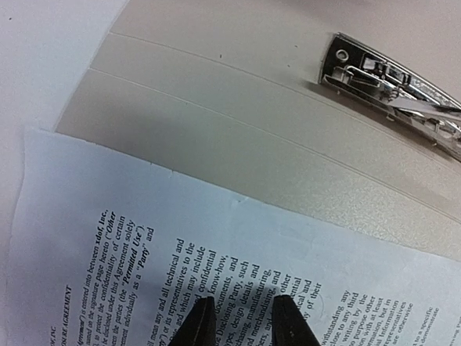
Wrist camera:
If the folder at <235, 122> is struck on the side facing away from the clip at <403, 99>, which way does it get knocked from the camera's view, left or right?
right
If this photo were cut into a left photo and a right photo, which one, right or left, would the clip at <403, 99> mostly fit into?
right
